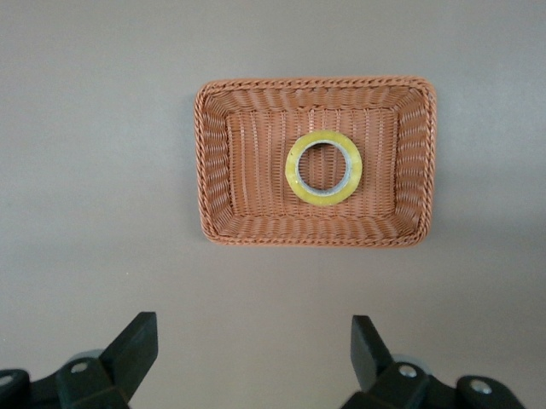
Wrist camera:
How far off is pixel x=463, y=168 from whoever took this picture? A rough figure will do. Around 21 inches
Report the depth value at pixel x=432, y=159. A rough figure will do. Around 19 inches
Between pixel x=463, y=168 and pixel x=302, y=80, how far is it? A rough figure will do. Around 12 inches
